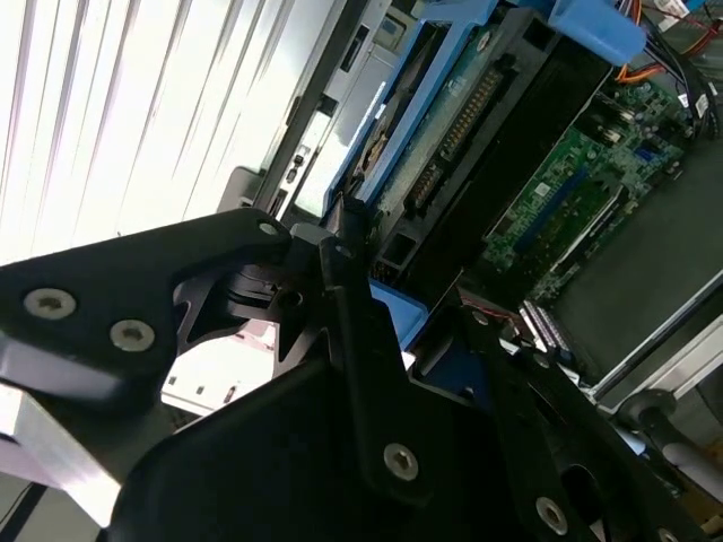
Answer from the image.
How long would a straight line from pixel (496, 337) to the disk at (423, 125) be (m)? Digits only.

0.066

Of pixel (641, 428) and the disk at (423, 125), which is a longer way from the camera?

pixel (641, 428)

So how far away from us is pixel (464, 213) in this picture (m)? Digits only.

0.121

